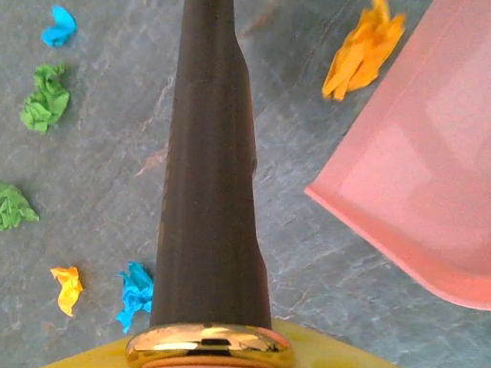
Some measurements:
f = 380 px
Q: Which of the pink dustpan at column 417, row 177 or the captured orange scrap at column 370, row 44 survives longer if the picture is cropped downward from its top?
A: the pink dustpan
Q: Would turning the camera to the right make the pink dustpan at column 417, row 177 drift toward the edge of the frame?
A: no
